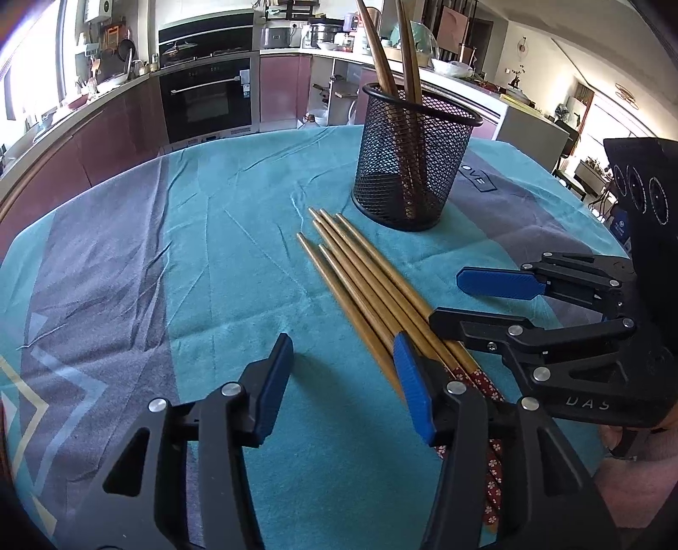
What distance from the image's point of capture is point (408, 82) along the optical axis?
167 mm

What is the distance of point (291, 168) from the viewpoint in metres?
0.24

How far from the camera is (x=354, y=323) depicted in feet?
0.46

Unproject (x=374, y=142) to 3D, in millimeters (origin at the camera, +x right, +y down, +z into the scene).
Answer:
(23, -90, 163)

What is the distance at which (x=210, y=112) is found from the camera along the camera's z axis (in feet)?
5.52

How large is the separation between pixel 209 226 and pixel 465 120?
190 millimetres

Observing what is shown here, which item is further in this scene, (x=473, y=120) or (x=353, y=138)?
(x=353, y=138)

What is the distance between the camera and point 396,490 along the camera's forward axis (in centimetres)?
8.4

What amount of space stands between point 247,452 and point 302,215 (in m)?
0.16

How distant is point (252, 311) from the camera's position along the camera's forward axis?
137mm

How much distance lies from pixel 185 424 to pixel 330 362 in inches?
3.06

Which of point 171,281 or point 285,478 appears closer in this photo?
point 285,478

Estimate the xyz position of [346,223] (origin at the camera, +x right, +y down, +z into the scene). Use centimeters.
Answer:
(0.3, -3.7, 19.2)

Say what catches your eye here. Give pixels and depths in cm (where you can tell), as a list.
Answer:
- black mesh holder (412, 159)
- oven (207, 97): 156.9 cm
- tablecloth (203, 254): 15.8 cm

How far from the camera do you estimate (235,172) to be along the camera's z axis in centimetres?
22.4

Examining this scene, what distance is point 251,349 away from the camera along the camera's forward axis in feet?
0.41

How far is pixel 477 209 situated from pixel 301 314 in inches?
8.10
